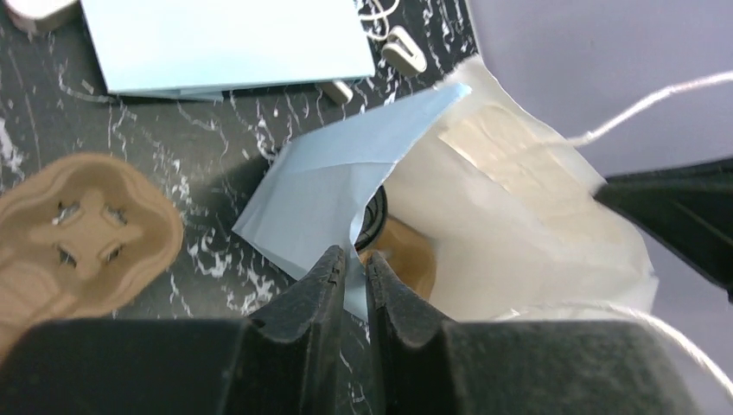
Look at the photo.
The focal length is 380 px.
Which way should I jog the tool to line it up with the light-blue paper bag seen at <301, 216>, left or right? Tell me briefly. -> Should be left.
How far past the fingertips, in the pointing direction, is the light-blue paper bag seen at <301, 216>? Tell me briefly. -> Close to 2.2 in.
